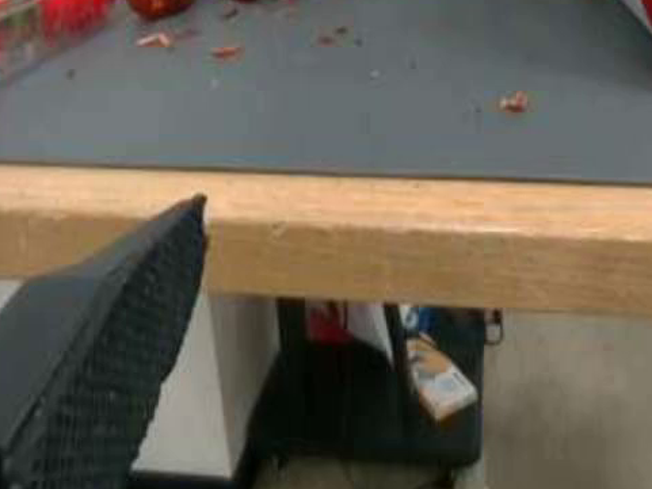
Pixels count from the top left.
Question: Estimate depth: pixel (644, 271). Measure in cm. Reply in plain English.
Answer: In this image, the depth of pixel (644, 271) is roughly 18.9 cm.

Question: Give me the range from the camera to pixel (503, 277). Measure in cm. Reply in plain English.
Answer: Pixel (503, 277) is at a depth of 20.2 cm.

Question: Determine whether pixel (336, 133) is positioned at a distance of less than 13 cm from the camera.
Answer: no

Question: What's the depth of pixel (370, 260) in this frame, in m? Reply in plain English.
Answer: The camera is separated from pixel (370, 260) by 0.214 m.

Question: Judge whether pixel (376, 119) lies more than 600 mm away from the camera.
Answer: no

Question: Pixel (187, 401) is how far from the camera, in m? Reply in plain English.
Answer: Seen from the camera, pixel (187, 401) lies at a depth of 1.218 m.

